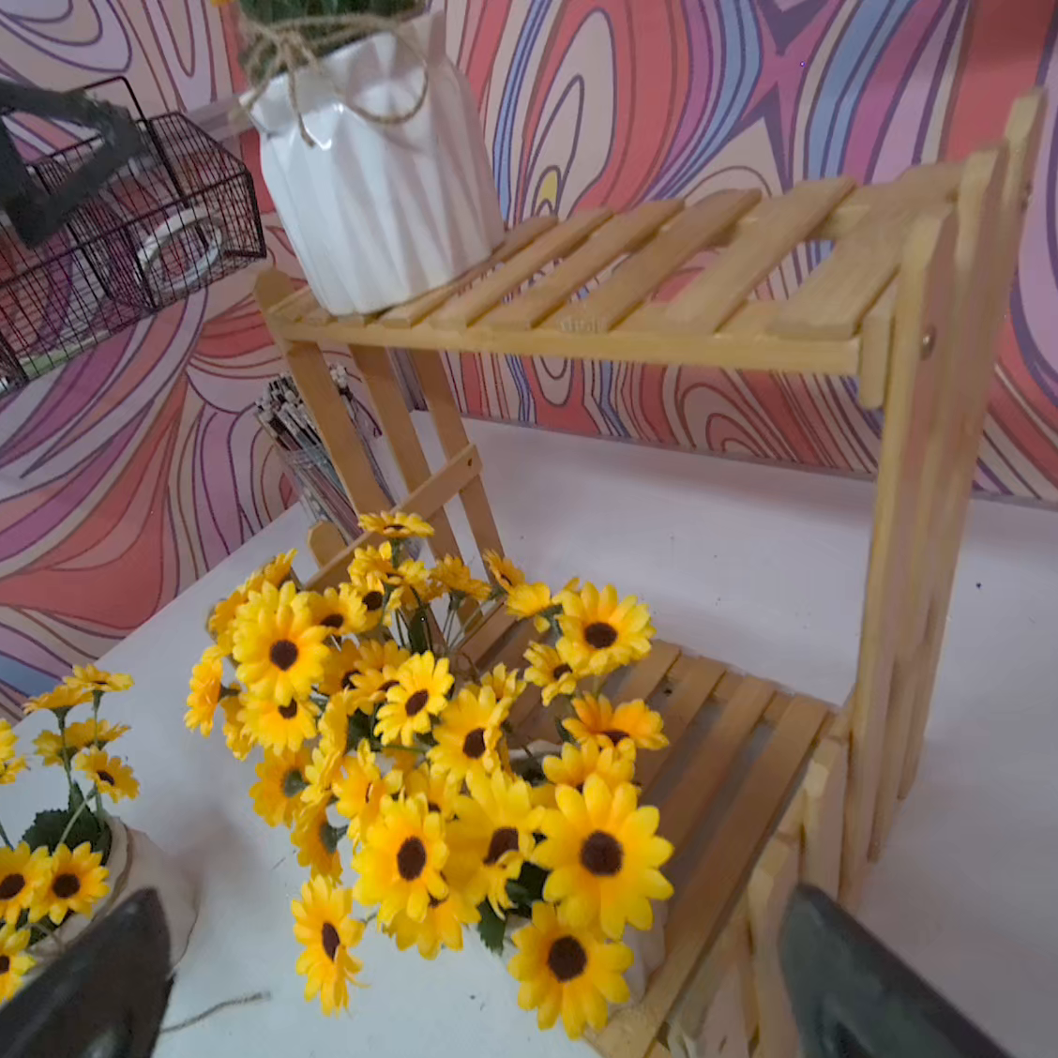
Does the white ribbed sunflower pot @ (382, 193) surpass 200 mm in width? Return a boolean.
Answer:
False
